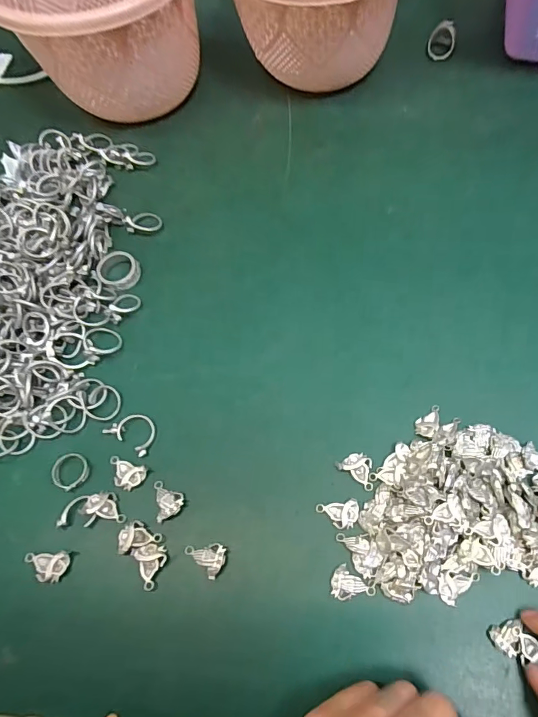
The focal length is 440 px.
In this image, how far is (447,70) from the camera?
0.396m

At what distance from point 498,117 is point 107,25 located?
287mm

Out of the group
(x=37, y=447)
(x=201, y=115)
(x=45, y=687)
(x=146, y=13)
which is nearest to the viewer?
(x=45, y=687)

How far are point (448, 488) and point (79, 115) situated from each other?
40.7cm

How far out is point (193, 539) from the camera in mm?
245

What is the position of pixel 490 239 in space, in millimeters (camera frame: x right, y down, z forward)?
(159, -82, 304)

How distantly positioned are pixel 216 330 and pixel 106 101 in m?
0.209

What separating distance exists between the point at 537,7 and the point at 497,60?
4.3 cm

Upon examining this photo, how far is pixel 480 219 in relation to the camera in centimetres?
31.4

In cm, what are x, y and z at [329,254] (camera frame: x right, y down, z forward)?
(4.7, -7.0, 32.4)

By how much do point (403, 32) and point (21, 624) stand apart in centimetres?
53.0

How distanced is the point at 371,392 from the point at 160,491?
0.136m

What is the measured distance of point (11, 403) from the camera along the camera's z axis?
0.993ft

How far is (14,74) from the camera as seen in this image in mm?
488

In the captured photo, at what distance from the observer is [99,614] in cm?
23.7

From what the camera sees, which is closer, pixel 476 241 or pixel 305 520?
pixel 305 520

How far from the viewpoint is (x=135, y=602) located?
0.772ft

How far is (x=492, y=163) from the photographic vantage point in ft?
1.108

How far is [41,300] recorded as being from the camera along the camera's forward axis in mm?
324

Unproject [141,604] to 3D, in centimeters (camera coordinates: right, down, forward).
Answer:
(-6.5, 13.2, 23.4)

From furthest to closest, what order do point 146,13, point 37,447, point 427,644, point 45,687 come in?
1. point 146,13
2. point 37,447
3. point 45,687
4. point 427,644

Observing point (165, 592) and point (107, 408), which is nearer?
point (165, 592)

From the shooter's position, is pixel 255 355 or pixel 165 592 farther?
pixel 255 355
